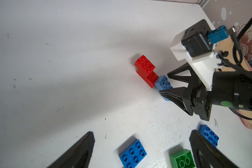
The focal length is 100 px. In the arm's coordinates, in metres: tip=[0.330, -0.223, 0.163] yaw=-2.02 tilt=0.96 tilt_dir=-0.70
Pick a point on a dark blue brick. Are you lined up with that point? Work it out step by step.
Dark blue brick: pixel (133, 154)
Spot straight below the gripper: (118, 132)
Offset right in the image ~ 0.030 m
Offset up in the image ~ -0.037 m
Image right, in the arm's axes = (cos(yaw), sin(yaw)) = (cos(-2.02), sin(-2.02)) = (-0.434, -0.901)
Image up, in the arm's axes = (-sin(yaw), cos(yaw)) = (0.901, -0.434)
Move = offset right * image right + offset up * image up = 0.030 * (-0.434, -0.901) + (-0.037) * (0.901, -0.434) = (-0.046, -0.011) m
New position = tip + move = (0.330, -0.223) + (-0.046, -0.011) = (0.284, -0.234) m
Distance to move = sqrt((-0.046)**2 + (-0.011)**2) = 0.047 m
Lined up (within 0.02 m)? 0.047 >= 0.02, so no
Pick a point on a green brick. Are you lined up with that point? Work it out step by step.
Green brick: pixel (182, 160)
Spot straight below the gripper: (118, 132)
Offset right in the image ~ 0.149 m
Offset up in the image ~ -0.055 m
Image right, in the arm's axes = (cos(yaw), sin(yaw)) = (cos(-2.02), sin(-2.02)) = (-0.434, -0.901)
Image up, in the arm's axes = (-sin(yaw), cos(yaw)) = (0.901, -0.434)
Move = offset right * image right + offset up * image up = 0.149 * (-0.434, -0.901) + (-0.055) * (0.901, -0.434) = (-0.114, -0.110) m
New position = tip + move = (0.330, -0.223) + (-0.114, -0.110) = (0.216, -0.333) m
Distance to move = sqrt((-0.114)**2 + (-0.110)**2) = 0.158 m
Lined up (within 0.02 m)? 0.158 >= 0.02, so no
